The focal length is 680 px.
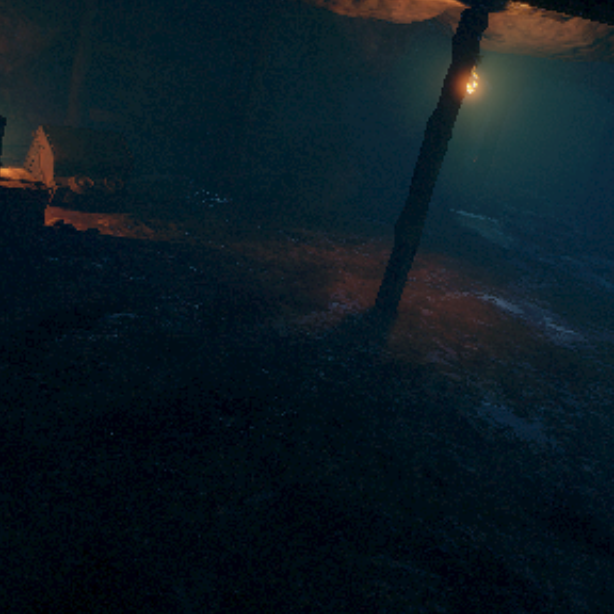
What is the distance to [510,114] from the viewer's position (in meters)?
28.0

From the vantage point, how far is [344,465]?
6.70 meters

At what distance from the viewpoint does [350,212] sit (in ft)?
52.8

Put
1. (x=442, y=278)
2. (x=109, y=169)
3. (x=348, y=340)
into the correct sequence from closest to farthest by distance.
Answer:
(x=348, y=340) < (x=109, y=169) < (x=442, y=278)

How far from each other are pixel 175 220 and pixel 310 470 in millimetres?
7184

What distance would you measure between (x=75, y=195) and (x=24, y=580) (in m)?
8.44

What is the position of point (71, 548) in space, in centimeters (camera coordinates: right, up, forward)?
(-168, -173, 513)

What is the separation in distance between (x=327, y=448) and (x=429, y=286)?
21.1ft

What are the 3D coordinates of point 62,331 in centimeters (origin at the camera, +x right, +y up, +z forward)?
(-276, -26, 798)

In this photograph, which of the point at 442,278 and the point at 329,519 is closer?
the point at 329,519

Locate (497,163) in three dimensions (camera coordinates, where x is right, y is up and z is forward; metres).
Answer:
(8.13, 6.13, 28.16)

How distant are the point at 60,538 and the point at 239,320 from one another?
4624 millimetres

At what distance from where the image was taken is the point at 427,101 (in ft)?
60.0

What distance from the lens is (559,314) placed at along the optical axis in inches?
515

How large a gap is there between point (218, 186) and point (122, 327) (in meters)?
7.61

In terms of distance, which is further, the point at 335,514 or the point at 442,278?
the point at 442,278

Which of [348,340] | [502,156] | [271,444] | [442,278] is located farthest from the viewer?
[502,156]

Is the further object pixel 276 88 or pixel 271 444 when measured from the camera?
pixel 276 88

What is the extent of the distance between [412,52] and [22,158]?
30.8ft

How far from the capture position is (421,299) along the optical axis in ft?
39.2

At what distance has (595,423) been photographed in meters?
9.00

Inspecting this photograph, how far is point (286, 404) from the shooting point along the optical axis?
293 inches

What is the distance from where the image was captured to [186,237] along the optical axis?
11914 millimetres
